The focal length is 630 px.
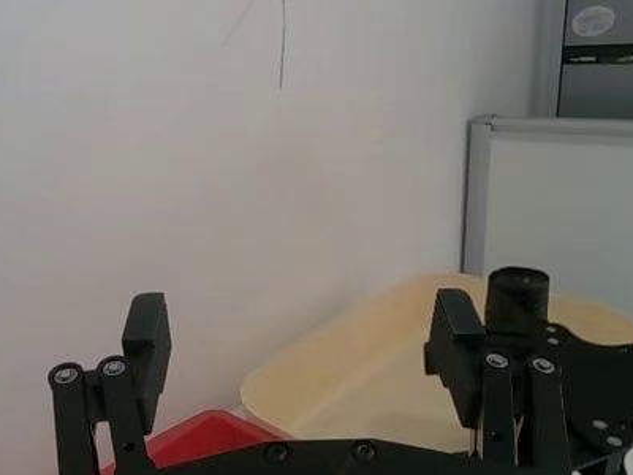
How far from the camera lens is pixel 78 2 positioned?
0.411m

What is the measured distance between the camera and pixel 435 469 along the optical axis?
4.57 inches

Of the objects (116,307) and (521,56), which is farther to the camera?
(521,56)

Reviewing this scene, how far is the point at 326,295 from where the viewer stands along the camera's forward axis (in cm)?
73.7

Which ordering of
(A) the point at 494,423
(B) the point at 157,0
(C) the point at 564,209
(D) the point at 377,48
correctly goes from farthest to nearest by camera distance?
(C) the point at 564,209, (D) the point at 377,48, (B) the point at 157,0, (A) the point at 494,423

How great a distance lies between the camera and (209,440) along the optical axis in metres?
0.487

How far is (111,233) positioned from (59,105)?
0.337ft

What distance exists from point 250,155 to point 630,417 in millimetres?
393

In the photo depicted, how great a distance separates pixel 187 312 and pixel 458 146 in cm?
56.1

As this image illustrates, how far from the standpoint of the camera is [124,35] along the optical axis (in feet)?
1.461

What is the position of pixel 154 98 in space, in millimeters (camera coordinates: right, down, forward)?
(-125, -107, 479)

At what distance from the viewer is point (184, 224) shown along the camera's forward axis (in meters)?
0.528

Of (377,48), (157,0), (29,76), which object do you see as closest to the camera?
(29,76)

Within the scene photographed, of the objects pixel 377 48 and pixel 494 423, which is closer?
pixel 494 423

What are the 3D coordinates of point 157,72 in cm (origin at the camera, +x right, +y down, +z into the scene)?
(-12.2, -12.7, 47.5)

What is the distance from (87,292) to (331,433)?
28.4 centimetres

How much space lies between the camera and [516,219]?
38.53 inches

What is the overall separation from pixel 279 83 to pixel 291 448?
51.2 centimetres

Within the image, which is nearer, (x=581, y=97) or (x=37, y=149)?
(x=37, y=149)

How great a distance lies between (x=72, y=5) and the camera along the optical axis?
0.408 m

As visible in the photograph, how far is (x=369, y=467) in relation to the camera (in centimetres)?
11.6

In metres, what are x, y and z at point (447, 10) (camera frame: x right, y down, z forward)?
(0.175, -0.306, 0.845)

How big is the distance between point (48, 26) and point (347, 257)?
44.8cm
